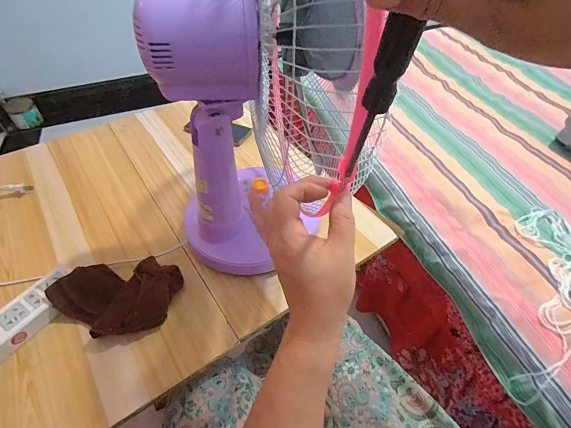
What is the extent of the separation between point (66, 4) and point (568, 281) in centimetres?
242.0

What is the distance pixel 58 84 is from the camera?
1892 millimetres

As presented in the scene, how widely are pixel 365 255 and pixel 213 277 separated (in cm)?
27.0

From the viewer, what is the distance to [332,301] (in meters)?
0.259

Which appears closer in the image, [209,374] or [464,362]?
[209,374]

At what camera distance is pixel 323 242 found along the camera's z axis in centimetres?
26.3

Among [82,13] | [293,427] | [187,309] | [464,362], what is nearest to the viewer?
[293,427]

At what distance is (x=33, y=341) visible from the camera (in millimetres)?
472

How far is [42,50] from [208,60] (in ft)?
6.698

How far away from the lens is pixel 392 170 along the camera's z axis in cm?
80.5

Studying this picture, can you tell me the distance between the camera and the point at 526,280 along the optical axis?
593 millimetres

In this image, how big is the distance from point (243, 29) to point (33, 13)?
6.772 ft

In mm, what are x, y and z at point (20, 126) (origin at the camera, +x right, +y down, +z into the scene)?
(-1442, -475, 1791)

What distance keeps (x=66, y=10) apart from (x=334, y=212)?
2246mm

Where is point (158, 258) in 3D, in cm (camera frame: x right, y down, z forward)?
(-22.1, 7.8, 57.4)

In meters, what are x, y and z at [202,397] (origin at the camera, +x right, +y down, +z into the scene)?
(-0.120, 0.264, 0.474)

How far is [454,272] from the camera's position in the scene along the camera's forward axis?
636 millimetres

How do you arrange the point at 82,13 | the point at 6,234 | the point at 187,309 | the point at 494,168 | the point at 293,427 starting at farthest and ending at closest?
the point at 82,13
the point at 494,168
the point at 6,234
the point at 187,309
the point at 293,427

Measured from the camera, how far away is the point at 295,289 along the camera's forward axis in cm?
26.3

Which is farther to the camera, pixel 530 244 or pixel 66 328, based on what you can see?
pixel 530 244

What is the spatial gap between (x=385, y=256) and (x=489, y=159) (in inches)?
13.73

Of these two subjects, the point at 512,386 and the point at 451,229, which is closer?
the point at 512,386

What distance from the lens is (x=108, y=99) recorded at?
2.082 meters
